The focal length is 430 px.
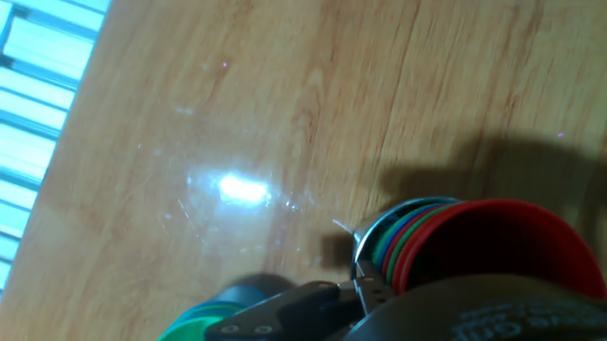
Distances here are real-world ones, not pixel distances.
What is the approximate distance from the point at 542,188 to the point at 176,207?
0.313 metres

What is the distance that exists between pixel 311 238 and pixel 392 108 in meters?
0.131

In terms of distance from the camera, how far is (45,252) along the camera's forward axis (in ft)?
1.175

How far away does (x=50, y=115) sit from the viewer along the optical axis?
365mm

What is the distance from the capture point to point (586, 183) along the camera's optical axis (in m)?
0.371

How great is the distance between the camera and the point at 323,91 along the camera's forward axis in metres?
0.369

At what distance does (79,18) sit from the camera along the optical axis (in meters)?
0.369

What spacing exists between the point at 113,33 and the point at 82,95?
0.058 metres

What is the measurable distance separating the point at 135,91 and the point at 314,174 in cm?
16.8

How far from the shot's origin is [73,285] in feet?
1.173

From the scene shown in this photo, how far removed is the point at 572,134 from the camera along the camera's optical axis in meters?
0.372

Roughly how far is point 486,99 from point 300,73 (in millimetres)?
162

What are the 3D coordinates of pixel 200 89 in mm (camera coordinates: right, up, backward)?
(-93, 71, -367)

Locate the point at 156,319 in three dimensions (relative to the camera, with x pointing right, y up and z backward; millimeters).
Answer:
(-127, -122, -357)

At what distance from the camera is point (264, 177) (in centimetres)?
36.5

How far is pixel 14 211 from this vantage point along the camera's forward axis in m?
0.361

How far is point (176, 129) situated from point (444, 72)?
23.5 centimetres

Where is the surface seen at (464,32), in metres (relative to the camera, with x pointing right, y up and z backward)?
(0.134, 0.121, -0.373)
